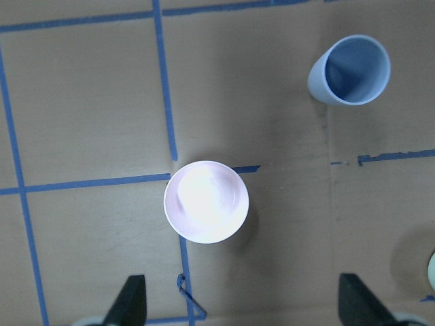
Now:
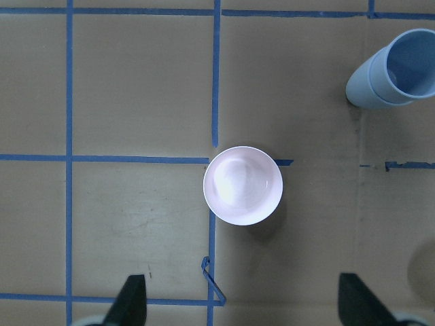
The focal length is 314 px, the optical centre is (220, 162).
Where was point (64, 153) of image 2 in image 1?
[16, 185]
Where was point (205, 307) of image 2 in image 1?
[187, 323]
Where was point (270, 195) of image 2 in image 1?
[237, 207]
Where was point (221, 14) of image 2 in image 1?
[162, 15]
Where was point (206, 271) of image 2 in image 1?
[183, 288]
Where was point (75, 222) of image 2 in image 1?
[40, 254]
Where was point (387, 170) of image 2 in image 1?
[360, 165]
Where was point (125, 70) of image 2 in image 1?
[66, 89]
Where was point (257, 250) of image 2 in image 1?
[232, 261]
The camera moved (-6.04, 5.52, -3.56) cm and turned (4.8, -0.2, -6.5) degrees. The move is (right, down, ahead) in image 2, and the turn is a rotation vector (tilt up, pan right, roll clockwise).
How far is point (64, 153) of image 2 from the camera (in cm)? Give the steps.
Same point in image 1: (16, 185)
Lens distortion: small
With the camera's turn undone = (16, 185) rotated by (-4.8, 0.2, 6.5) degrees = (13, 188)
Parallax in x = 13 - 64 = -51 px
Pixels from centre = 13 - 220 = -207 px
Depth = (focal length * move right - pixels from centre * move ahead) / parallax = (314 * (-6.04) - (-207) * (-3.56)) / (-51) = (-1896.56 - 736.92) / (-51) = -2633.48 / (-51) = 51.6 cm
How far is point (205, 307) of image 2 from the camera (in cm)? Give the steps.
Same point in image 1: (187, 323)
Lens distortion: small
With the camera's turn undone = (187, 323) rotated by (-4.8, 0.2, 6.5) degrees = (166, 353)
Parallax in y = 353 - 307 = 46 px
Pixels from centre = 353 - 162 = 191 px
Depth = (focal length * move down - pixels from centre * move ahead) / parallax = (314 * 5.52 - 191 * (-3.56)) / 46 = (1733.28 - (-679.96)) / 46 = 2413.24 / 46 = 52.5 cm
